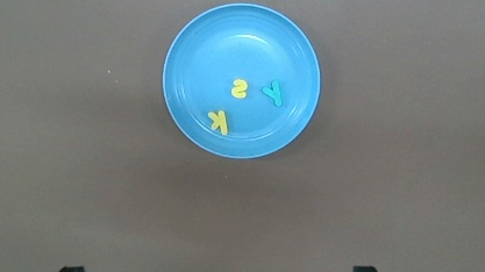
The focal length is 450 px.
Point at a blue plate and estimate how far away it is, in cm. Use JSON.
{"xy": [241, 71], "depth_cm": 58.4}
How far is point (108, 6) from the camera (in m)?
0.570
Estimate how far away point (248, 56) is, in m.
0.581
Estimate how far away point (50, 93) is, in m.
0.592
